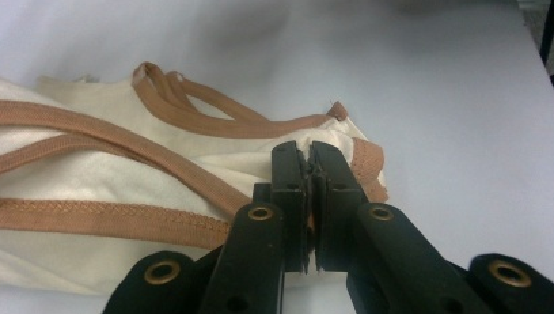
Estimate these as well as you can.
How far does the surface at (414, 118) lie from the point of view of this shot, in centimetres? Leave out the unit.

17.7

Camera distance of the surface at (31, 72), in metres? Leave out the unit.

0.238

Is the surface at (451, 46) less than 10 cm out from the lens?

No

